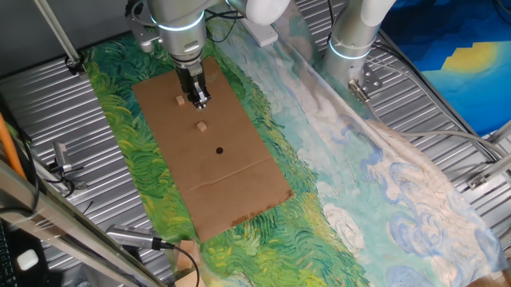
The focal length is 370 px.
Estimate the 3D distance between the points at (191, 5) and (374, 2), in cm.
47.3
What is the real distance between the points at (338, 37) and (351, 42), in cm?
4.3
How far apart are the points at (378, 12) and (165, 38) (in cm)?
55.0
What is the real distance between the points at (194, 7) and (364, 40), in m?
0.550
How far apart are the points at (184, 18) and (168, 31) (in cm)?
5.2
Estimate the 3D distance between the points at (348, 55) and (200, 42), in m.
0.512
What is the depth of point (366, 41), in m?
1.031
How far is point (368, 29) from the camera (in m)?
0.988
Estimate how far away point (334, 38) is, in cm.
106.4
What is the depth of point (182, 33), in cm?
69.5
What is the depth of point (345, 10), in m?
0.980
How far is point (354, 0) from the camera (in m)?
0.922
